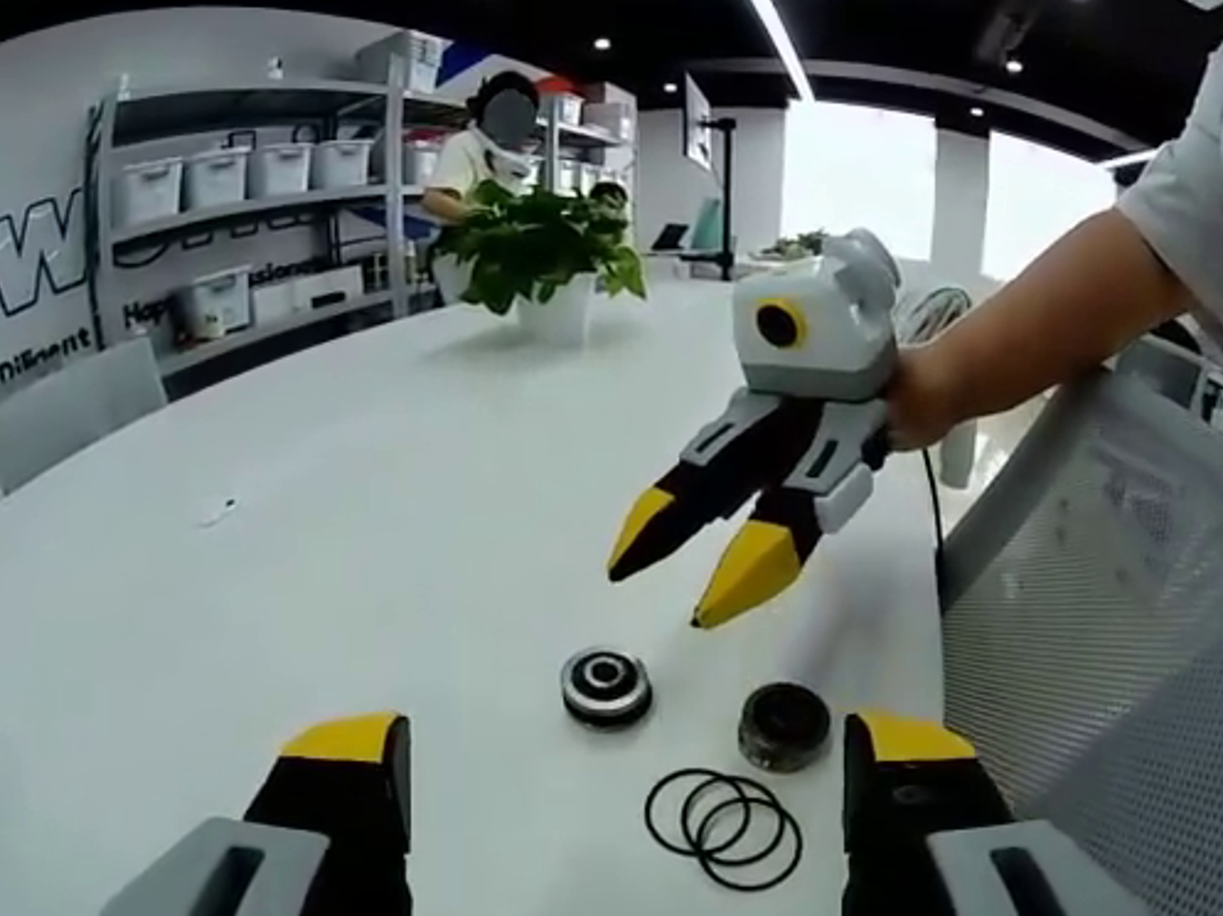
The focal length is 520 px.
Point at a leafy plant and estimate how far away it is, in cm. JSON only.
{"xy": [530, 242], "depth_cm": 77.3}
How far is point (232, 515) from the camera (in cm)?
37.5
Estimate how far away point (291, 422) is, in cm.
58.0
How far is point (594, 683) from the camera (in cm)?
22.7
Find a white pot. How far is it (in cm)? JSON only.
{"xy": [557, 321], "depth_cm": 87.5}
